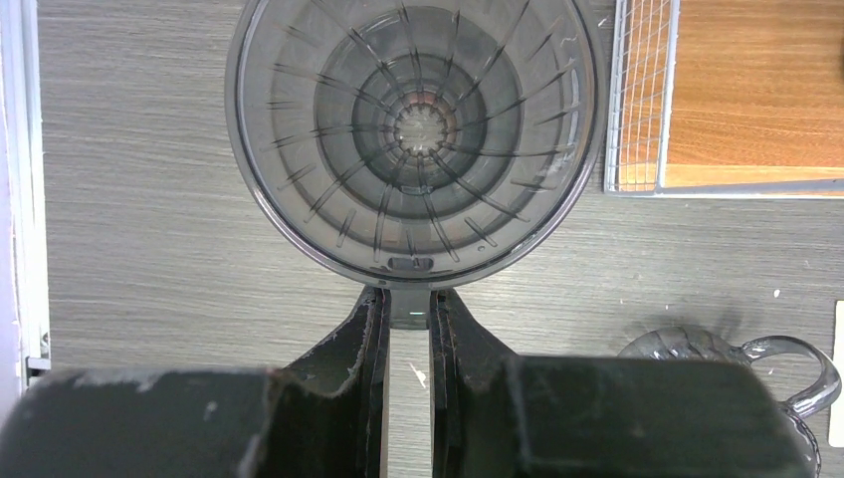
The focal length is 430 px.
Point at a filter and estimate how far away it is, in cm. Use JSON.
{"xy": [417, 115], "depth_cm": 18.6}
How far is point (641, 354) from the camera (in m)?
0.307
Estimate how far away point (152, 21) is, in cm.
32.8
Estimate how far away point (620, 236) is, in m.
0.324
